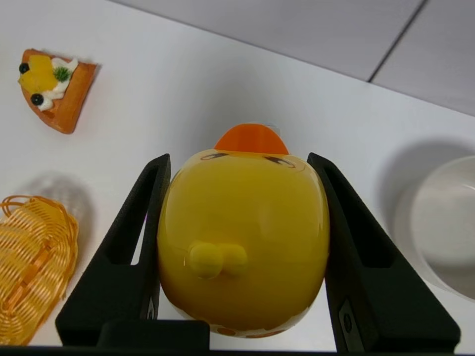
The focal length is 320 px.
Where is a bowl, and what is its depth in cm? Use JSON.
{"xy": [457, 224], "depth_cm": 29.5}
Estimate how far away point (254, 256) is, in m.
0.086
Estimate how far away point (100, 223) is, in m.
0.351
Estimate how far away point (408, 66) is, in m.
0.290
